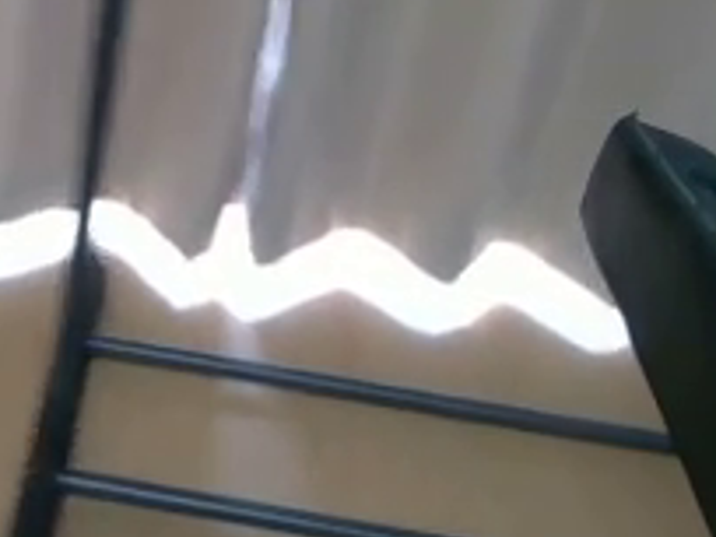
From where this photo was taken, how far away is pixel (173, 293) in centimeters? about 114.5 cm
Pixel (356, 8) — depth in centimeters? about 102.7 cm
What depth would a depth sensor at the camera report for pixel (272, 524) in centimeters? about 95.7 cm
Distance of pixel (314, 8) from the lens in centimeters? about 102.4 cm
